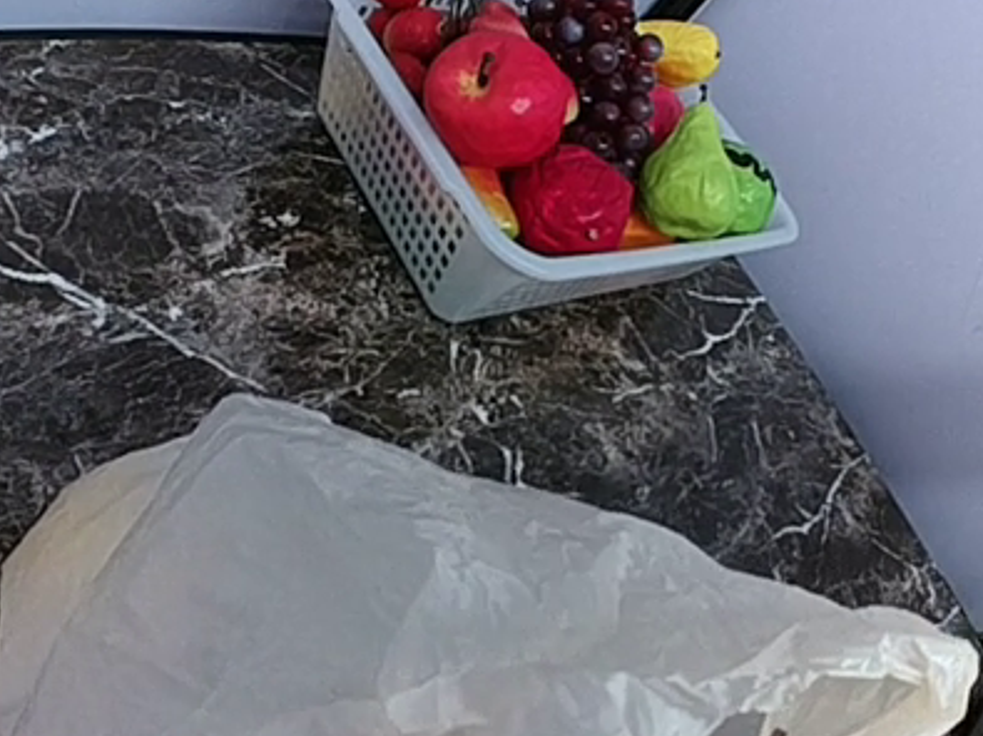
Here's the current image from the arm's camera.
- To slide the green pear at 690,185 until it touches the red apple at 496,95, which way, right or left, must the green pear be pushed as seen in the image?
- Left
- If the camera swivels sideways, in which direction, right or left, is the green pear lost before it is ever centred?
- Left
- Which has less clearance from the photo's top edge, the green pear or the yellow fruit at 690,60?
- The yellow fruit
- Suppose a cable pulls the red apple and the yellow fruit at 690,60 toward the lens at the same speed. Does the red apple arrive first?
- Yes
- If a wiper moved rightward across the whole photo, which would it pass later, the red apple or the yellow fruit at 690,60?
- The yellow fruit
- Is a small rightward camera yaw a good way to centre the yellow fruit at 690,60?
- Yes
